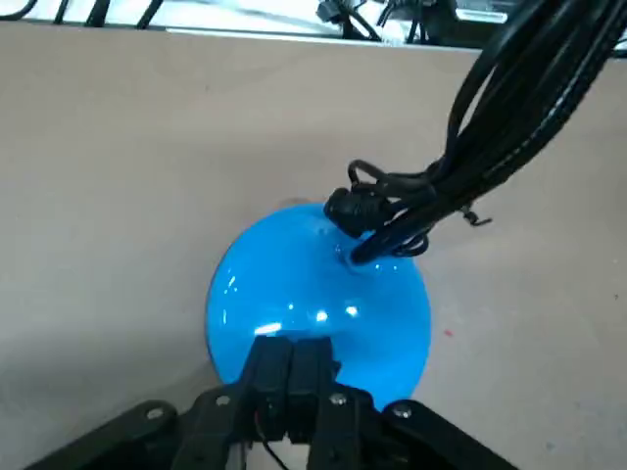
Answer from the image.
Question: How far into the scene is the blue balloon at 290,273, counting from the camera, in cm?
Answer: The blue balloon at 290,273 sits about 22.9 centimetres away.

